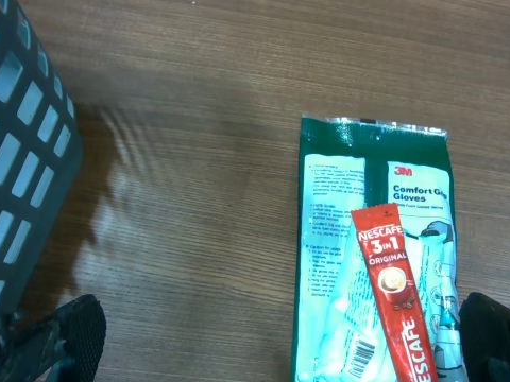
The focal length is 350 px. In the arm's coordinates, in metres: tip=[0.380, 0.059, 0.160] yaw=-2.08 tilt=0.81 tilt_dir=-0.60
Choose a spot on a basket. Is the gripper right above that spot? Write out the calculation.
Basket: at (13, 146)
Going straight down, the gripper lands at: (260, 316)
Offset right in the picture ≈ -0.137 m
Offset up in the picture ≈ 0.081 m
Picture right, in the arm's axes = (cos(yaw), sin(yaw)) = (cos(-2.08), sin(-2.08)) = (-0.487, -0.873)
Picture up, in the arm's axes = (-sin(yaw), cos(yaw)) = (0.873, -0.487)
Move = offset right × picture right + offset up × picture up = -0.137 × (-0.487, -0.873) + 0.081 × (0.873, -0.487) = (0.137, 0.080) m
New position = tip + move = (0.380, 0.059) + (0.137, 0.080) = (0.517, 0.139) m
Length of the move = √(0.137² + 0.080²) = 0.159 m
Lined up (within 0.02 m)? 0.159 ≥ 0.02, so no
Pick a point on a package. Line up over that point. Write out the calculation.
Package: at (374, 162)
Going straight down, the gripper lands at: (260, 316)
Offset right in the picture ≈ 0.092 m
Offset up in the picture ≈ 0.123 m
Picture right, in the arm's axes = (cos(yaw), sin(yaw)) = (cos(-2.08), sin(-2.08)) = (-0.487, -0.873)
Picture up, in the arm's axes = (-sin(yaw), cos(yaw)) = (0.873, -0.487)
Move = offset right × picture right + offset up × picture up = 0.092 × (-0.487, -0.873) + 0.123 × (0.873, -0.487) = (0.063, -0.140) m
New position = tip + move = (0.380, 0.059) + (0.063, -0.140) = (0.443, -0.081) m
Length of the move = √(0.063² + (-0.140)²) = 0.154 m
Lined up before the move (within 0.02 m)? 0.154 ≥ 0.02, so no
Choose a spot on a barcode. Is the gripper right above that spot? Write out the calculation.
Barcode: at (364, 349)
Going straight down, the gripper lands at: (260, 316)
Offset right in the picture ≈ 0.066 m
Offset up in the picture ≈ -0.020 m
Picture right, in the arm's axes = (cos(yaw), sin(yaw)) = (cos(-2.08), sin(-2.08)) = (-0.487, -0.873)
Picture up, in the arm's axes = (-sin(yaw), cos(yaw)) = (0.873, -0.487)
Move = offset right × picture right + offset up × picture up = 0.066 × (-0.487, -0.873) + (-0.020) × (0.873, -0.487) = (-0.050, -0.048) m
New position = tip + move = (0.380, 0.059) + (-0.050, -0.048) = (0.330, 0.011) m
Length of the move = √((-0.050)² + (-0.048)²) = 0.069 m
Lined up (within 0.02 m)? 0.069 ≥ 0.02, so no
